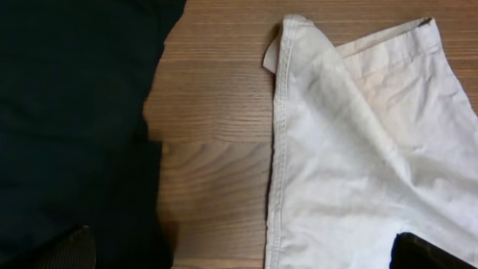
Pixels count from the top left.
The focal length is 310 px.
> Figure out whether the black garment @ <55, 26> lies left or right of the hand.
Left.
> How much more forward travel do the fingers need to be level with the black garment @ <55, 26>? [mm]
252 millimeters.
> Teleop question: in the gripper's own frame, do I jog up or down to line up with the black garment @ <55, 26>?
Up.
